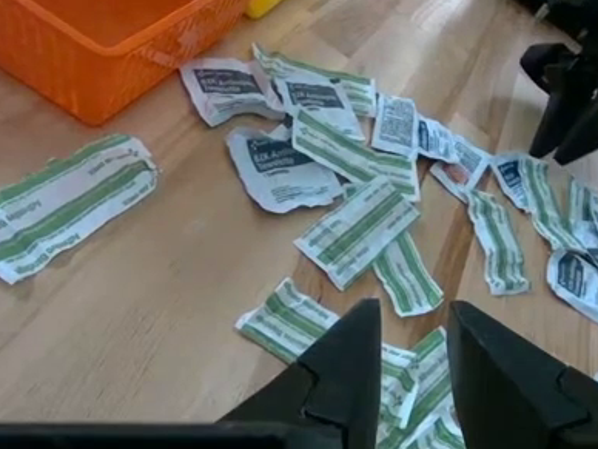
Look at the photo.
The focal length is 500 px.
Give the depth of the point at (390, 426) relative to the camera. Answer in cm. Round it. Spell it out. Twenty-one centimetres.
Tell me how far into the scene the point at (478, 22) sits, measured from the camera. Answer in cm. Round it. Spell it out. Fifty-two centimetres.
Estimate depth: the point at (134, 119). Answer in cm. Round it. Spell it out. Twenty-six centimetres.
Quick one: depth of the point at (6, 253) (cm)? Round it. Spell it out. Twenty centimetres.
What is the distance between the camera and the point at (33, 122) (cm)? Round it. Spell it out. Twenty-four centimetres.
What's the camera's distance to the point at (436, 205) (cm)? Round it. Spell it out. Thirty-one centimetres.
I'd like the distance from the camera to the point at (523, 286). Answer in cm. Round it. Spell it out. Thirty centimetres.
